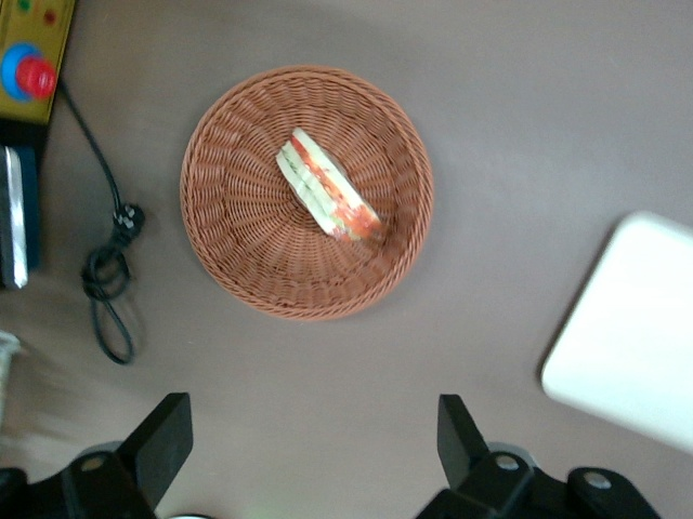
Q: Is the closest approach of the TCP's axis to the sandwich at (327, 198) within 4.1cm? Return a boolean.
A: False
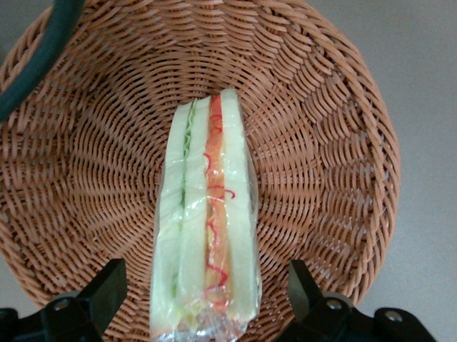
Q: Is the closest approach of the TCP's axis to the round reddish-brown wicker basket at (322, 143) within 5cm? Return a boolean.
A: False
